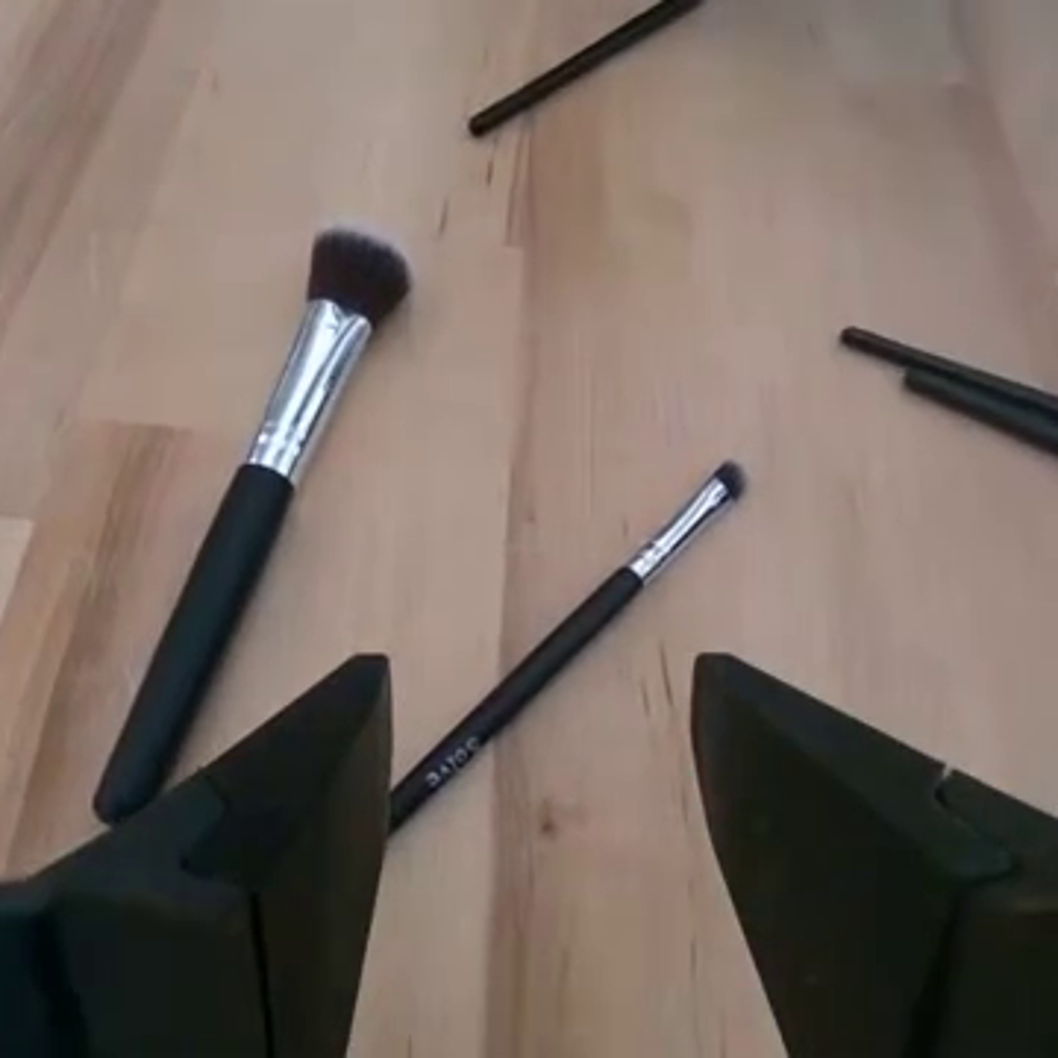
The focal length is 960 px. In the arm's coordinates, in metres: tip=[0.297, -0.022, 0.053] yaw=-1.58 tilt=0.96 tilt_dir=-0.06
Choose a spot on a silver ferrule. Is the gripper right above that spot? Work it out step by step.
Silver ferrule: at (330, 339)
Where the gripper would land: (497, 858)
Gap right in the picture ≈ -0.035 m
Gap up in the picture ≈ 0.106 m
Picture right, in the arm's axes = (cos(yaw), sin(yaw)) = (cos(-1.58), sin(-1.58)) = (-0.009, -1.000)
Picture up, in the arm's axes = (-sin(yaw), cos(yaw)) = (1.000, -0.009)
Move = gap right × picture right + gap up × picture up = -0.035 × (-0.009, -1.000) + 0.106 × (1.000, -0.009) = (0.106, 0.034) m
New position = tip + move = (0.297, -0.022) + (0.106, 0.034) = (0.403, 0.012) m
Length of the move = √(0.106² + 0.034²) = 0.111 m
Lined up (within 0.02 m)? 0.111 ≥ 0.02, so no
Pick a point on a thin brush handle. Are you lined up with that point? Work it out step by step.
Thin brush handle: at (239, 539)
Where the gripper would land: (497, 858)
Gap right in the picture ≈ -0.048 m
Gap up in the picture ≈ 0.055 m
Picture right, in the arm's axes = (cos(yaw), sin(yaw)) = (cos(-1.58), sin(-1.58)) = (-0.009, -1.000)
Picture up, in the arm's axes = (-sin(yaw), cos(yaw)) = (1.000, -0.009)
Move = gap right × picture right + gap up × picture up = -0.048 × (-0.009, -1.000) + 0.055 × (1.000, -0.009) = (0.055, 0.048) m
New position = tip + move = (0.297, -0.022) + (0.055, 0.048) = (0.352, 0.026) m
Length of the move = √(0.055² + 0.048²) = 0.073 m
Lined up (within 0.02 m)? 0.073 ≥ 0.02, so no
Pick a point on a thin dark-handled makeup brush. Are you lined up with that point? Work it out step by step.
Thin dark-handled makeup brush: at (357, 277)
Where the gripper would land: (497, 858)
Gap right in the picture ≈ -0.030 m
Gap up in the picture ≈ 0.123 m
Picture right, in the arm's axes = (cos(yaw), sin(yaw)) = (cos(-1.58), sin(-1.58)) = (-0.009, -1.000)
Picture up, in the arm's axes = (-sin(yaw), cos(yaw)) = (1.000, -0.009)
Move = gap right × picture right + gap up × picture up = -0.030 × (-0.009, -1.000) + 0.123 × (1.000, -0.009) = (0.123, 0.029) m
New position = tip + move = (0.297, -0.022) + (0.123, 0.029) = (0.420, 0.007) m
Length of the move = √(0.123² + 0.029²) = 0.126 m
Lined up (within 0.02 m)? 0.126 ≥ 0.02, so no
